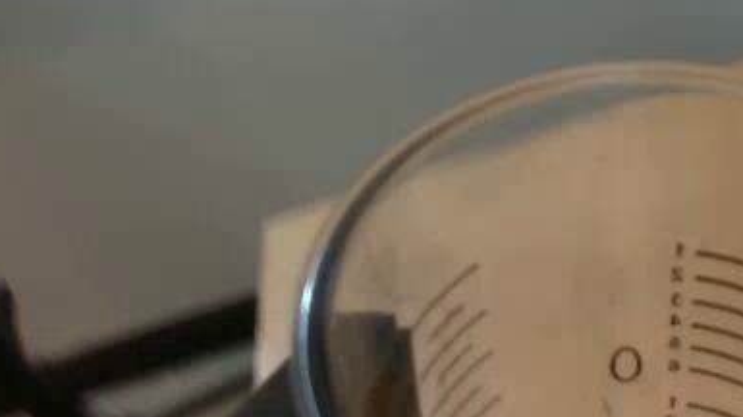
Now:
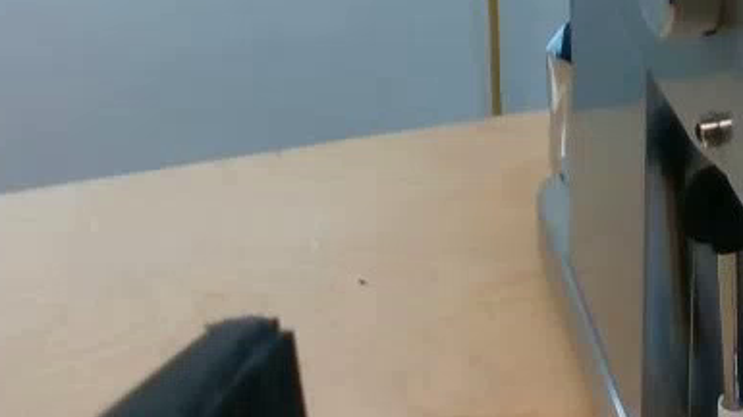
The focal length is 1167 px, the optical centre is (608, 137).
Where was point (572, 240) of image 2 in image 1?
out of view
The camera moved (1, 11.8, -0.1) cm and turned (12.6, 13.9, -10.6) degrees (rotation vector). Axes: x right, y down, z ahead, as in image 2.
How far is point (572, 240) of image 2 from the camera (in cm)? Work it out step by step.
Match in image 1: out of view, so can't triangulate
Estimated depth ≈ 52.7 cm
